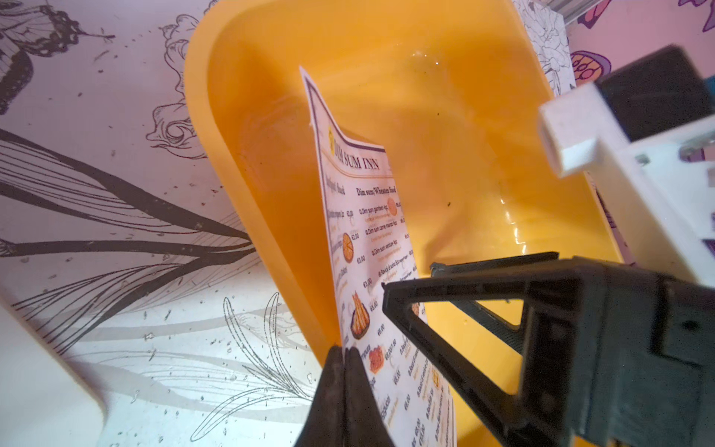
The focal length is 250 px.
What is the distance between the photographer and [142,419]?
132 mm

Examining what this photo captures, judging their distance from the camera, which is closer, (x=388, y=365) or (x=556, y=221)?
(x=388, y=365)

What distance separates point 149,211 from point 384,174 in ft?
0.503

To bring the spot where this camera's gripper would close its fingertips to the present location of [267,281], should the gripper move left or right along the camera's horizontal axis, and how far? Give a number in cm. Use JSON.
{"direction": "left", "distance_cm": 5.1}

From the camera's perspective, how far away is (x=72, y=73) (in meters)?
0.137

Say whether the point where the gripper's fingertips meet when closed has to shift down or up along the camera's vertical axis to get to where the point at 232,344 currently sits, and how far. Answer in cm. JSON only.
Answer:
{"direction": "down", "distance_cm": 2.1}

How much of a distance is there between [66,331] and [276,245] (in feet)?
0.399

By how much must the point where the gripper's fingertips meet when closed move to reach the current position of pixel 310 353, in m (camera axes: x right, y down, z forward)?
(-0.024, 0.035, 0.076)

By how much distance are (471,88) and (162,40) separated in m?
0.245

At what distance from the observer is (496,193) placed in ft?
0.843

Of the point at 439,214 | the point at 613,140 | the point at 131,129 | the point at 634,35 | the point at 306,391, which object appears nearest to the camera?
the point at 613,140

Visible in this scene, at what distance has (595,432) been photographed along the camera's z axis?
0.066 meters

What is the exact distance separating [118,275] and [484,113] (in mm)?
300

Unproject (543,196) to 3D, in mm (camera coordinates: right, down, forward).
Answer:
(188, -20, 237)

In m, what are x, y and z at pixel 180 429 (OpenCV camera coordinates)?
(-0.091, 0.109, 0.138)

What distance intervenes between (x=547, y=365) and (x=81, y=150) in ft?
0.740

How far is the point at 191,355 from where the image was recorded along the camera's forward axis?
14.4 centimetres

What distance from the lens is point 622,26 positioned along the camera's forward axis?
14.22 inches

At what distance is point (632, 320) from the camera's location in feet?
0.212

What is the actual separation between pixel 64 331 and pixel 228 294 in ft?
0.245

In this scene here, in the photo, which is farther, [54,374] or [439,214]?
[439,214]

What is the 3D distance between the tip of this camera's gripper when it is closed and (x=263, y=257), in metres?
0.049

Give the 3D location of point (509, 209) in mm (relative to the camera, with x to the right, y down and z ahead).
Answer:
(171, -9, 259)

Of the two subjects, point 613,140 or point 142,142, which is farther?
point 142,142

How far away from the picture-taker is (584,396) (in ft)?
0.224

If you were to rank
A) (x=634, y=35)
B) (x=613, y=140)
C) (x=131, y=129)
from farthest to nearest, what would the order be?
(x=634, y=35), (x=131, y=129), (x=613, y=140)

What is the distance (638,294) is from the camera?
6.4 centimetres
